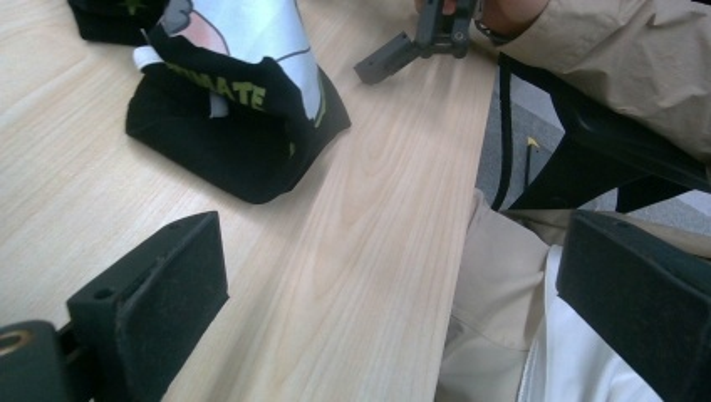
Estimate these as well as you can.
Relative to the camera, the beige sleeve at (622, 57) sits at a depth of 301 mm.
In the real scene, the beige sleeve at (622, 57) and the point at (581, 369) are separated by 252 mm, point to point.
From the lens, the point at (445, 41) is about 231 mm away.
Of the point at (636, 116) and the point at (581, 369), nearest the camera position is the point at (581, 369).
Measured from the camera, the point at (505, 263) is 303 mm away.
